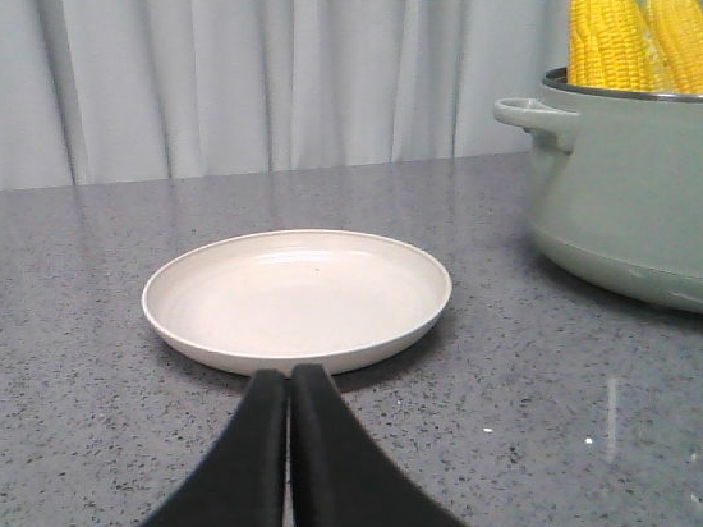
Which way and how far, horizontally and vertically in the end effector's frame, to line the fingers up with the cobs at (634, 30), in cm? The gripper should go 23.6 cm right and 5.2 cm up.
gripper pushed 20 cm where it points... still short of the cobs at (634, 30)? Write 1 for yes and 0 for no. 1
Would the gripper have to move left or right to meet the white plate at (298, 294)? Right, no doubt.
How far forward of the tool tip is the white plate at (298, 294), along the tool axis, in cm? It's 30.0 cm.
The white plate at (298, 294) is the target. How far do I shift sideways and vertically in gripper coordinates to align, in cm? Move 1.4 cm right and 11.9 cm down.
